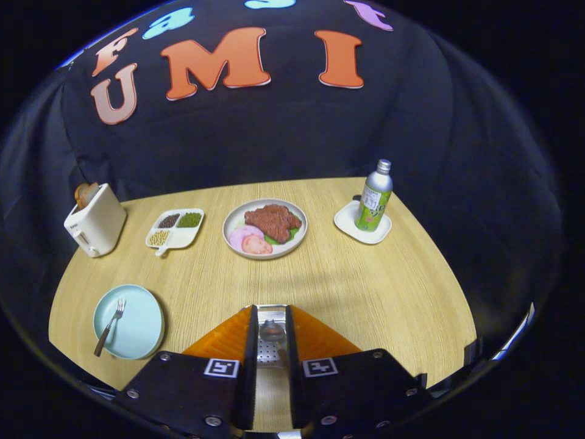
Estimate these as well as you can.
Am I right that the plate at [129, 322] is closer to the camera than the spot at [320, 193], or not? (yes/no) Yes.
